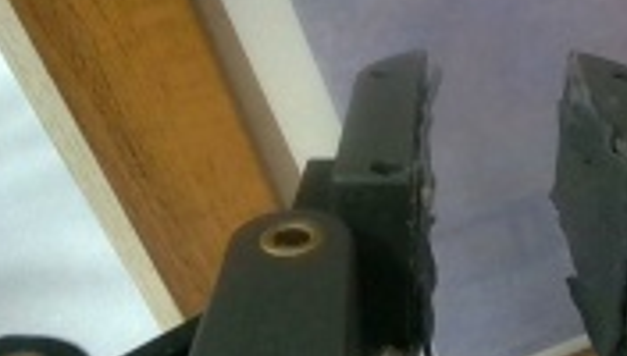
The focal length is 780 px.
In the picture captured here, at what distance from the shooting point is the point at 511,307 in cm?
16.6

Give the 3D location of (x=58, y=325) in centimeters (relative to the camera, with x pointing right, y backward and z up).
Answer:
(-8.0, -27.0, -4.6)

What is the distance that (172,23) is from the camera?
0.127 metres

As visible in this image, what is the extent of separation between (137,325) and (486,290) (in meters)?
0.135

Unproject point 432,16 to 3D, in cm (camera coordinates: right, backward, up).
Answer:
(1.8, -11.3, 2.4)

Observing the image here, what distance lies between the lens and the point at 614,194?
0.260 ft

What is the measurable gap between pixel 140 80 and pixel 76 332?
0.513 feet

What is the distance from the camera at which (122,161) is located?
137 millimetres

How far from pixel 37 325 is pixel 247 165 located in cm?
17.3

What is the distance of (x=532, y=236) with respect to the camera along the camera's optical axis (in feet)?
0.517

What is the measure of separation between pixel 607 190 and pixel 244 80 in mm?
57

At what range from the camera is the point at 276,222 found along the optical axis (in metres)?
0.075

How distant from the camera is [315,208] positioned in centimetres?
8.3

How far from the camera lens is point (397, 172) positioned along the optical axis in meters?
0.077

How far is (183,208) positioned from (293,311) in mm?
68

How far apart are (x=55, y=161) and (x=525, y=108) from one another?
23.0 cm

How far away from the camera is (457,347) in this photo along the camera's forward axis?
0.563 feet

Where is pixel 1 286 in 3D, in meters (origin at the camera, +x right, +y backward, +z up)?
(-0.104, -0.286, -0.036)
